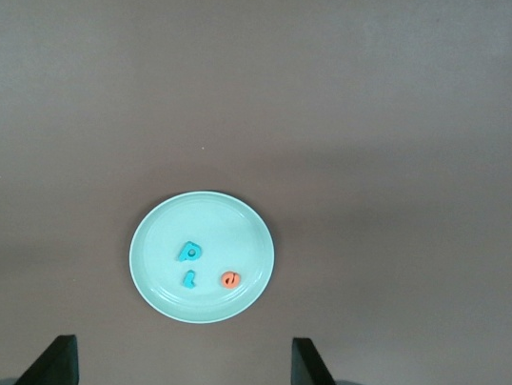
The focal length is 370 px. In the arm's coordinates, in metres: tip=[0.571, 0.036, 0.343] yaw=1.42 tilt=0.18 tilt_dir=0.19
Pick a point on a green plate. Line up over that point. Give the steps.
Green plate: at (163, 232)
Going straight down, the gripper lands at: (185, 184)
Offset right in the picture ≈ -0.033 m
Offset up in the picture ≈ -0.065 m
Picture right, in the arm's axes = (cos(yaw), sin(yaw)) = (cos(1.42), sin(1.42)) = (0.150, 0.989)
Picture up, in the arm's axes = (-sin(yaw), cos(yaw)) = (-0.989, 0.150)
Move = offset right * picture right + offset up * picture up = -0.033 * (0.150, 0.989) + (-0.065) * (-0.989, 0.150) = (0.059, -0.042) m
Target = tip + move = (0.571, 0.036) + (0.059, -0.042) = (0.630, -0.006) m
Length of the move = sqrt(0.059^2 + (-0.042)^2) = 0.072 m
Lined up already (within 0.02 m)? 0.072 >= 0.02, so no
